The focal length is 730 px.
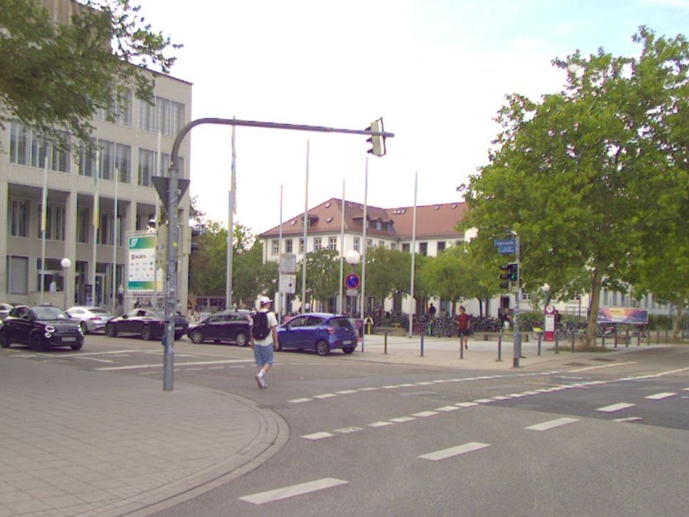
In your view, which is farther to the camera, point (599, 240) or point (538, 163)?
point (538, 163)

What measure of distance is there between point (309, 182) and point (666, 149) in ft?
53.7

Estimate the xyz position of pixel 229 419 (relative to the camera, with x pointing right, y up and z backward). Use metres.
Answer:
(-1.64, -2.20, -10.09)

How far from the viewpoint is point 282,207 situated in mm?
52746

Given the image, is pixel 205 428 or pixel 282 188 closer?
pixel 205 428

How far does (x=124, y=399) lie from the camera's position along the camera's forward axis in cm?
1137

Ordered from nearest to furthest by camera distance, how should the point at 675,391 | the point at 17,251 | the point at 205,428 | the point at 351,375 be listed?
the point at 205,428, the point at 675,391, the point at 351,375, the point at 17,251

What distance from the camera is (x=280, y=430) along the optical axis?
9.42m

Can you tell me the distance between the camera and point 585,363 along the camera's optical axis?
24.3 m

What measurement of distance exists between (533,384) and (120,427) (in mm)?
9964

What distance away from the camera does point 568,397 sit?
13731 millimetres

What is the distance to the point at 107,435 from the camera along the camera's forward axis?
8139 millimetres

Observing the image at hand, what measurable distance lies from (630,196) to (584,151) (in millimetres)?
2463

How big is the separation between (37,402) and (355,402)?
5246 mm

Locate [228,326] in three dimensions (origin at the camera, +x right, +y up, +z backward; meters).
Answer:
(-4.94, -2.78, -30.28)

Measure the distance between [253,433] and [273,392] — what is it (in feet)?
15.5

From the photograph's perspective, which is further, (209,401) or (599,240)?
(599,240)

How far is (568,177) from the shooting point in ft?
94.4

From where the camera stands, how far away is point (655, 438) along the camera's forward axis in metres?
9.52

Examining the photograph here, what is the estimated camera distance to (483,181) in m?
29.9

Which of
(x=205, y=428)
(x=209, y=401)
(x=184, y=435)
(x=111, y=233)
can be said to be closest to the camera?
(x=184, y=435)

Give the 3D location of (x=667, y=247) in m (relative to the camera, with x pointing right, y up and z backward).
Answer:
(16.55, 0.44, -40.81)

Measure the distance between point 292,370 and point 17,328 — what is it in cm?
1109
